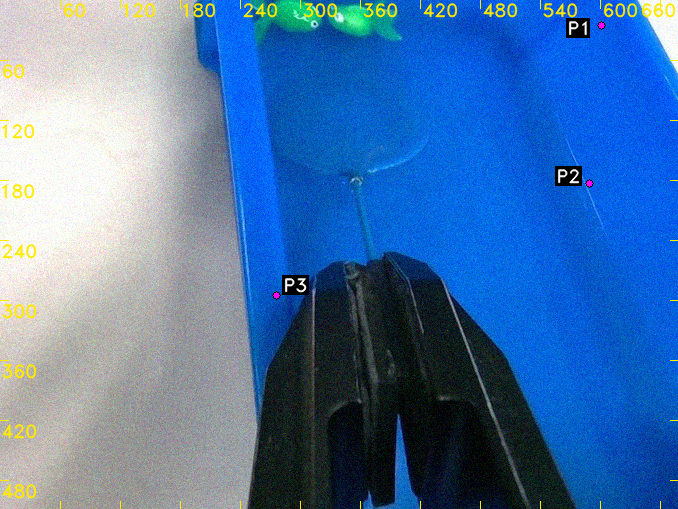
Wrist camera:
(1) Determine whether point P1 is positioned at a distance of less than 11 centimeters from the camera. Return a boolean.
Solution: False
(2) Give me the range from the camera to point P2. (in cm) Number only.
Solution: 20.3
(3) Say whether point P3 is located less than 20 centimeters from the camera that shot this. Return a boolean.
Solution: True
